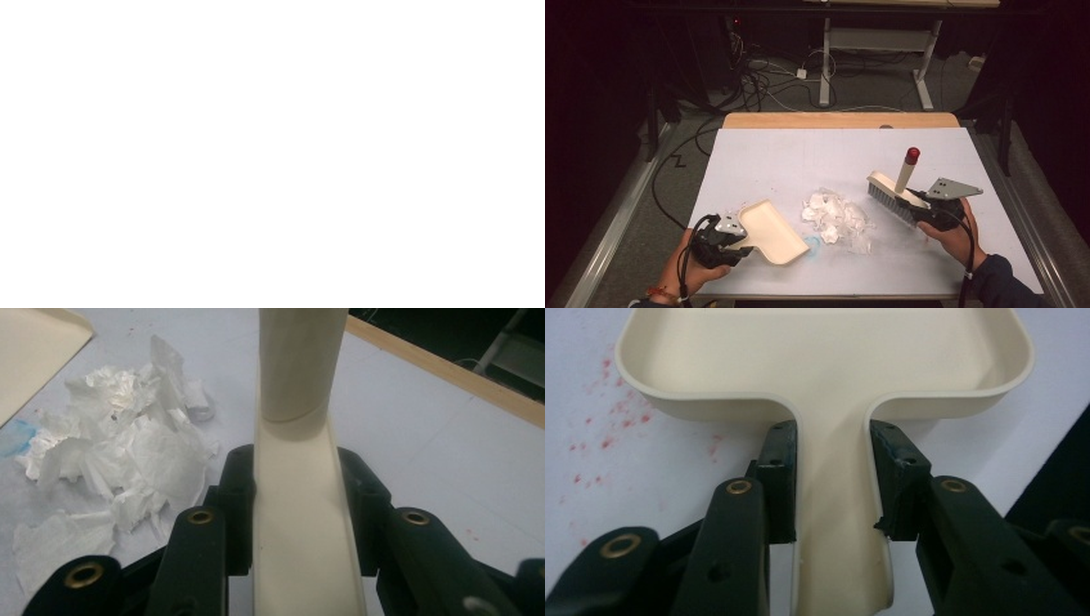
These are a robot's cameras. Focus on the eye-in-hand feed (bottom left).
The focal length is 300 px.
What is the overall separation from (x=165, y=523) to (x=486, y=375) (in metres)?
1.675

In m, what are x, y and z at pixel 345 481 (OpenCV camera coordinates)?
(0.022, 0.006, 0.090)

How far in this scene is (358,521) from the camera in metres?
0.080

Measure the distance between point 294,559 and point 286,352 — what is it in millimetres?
55

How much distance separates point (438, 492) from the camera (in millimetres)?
232

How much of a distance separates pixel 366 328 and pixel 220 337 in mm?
241

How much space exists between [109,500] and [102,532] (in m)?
0.024

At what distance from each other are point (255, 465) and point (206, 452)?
0.467 feet

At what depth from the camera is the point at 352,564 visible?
2.92 inches

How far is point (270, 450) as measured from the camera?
99mm

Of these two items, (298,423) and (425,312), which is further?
(425,312)

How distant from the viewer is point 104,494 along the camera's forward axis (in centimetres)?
19.4

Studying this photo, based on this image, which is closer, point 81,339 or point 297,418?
point 297,418

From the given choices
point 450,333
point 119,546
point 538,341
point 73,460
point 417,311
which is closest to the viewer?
point 119,546

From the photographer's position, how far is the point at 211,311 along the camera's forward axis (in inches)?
15.62

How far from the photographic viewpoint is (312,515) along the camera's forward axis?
8.3 cm

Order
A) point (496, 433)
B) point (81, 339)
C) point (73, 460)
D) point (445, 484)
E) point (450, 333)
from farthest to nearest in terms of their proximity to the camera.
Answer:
1. point (450, 333)
2. point (81, 339)
3. point (496, 433)
4. point (445, 484)
5. point (73, 460)

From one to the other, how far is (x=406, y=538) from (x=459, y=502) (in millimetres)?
198

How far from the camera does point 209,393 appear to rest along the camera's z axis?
27.8 cm

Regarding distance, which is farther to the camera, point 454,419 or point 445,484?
point 454,419

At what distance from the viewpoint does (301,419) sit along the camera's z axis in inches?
4.08

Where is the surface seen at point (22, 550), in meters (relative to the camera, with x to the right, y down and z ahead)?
(-0.141, 0.050, 0.164)

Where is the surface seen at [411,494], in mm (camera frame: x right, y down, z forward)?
(105, 24, 227)
